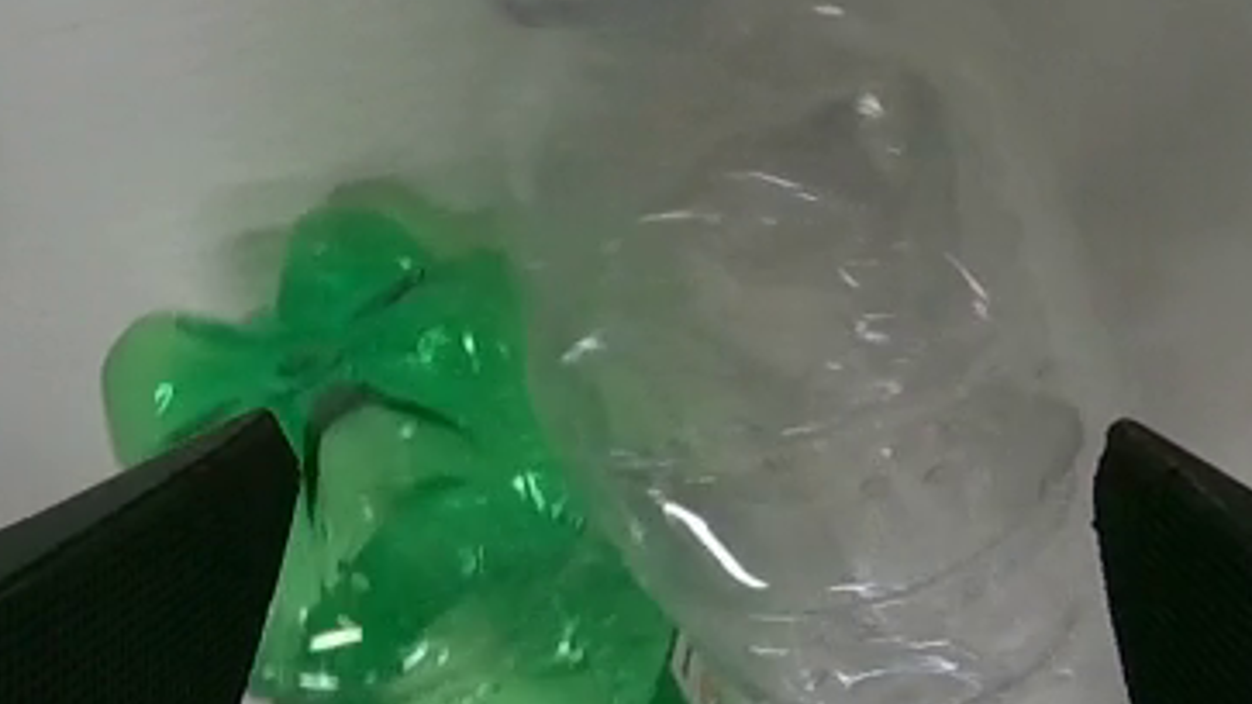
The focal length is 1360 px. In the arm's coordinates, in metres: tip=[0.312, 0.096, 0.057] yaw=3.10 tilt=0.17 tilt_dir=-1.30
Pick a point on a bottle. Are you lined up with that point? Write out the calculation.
Bottle: pixel (812, 322)
Spot straight below the gripper: (710, 289)
Gap right in the picture ≈ 0.013 m
Gap up in the picture ≈ -0.003 m
Picture right, in the arm's axes = (cos(yaw), sin(yaw)) = (cos(3.10), sin(3.10)) = (-0.999, 0.042)
Picture up, in the arm's axes = (-sin(yaw), cos(yaw)) = (-0.042, -0.999)
Move = gap right × picture right + gap up × picture up = 0.013 × (-0.999, 0.042) + (-0.003) × (-0.042, -0.999) = (-0.013, 0.004) m
Target = tip + move = (0.312, 0.096) + (-0.013, 0.004) = (0.299, 0.100) m
Length of the move = √((-0.013)² + 0.004²) = 0.014 m
Lined up (within 0.02 m)? 0.014 < 0.02, so yes
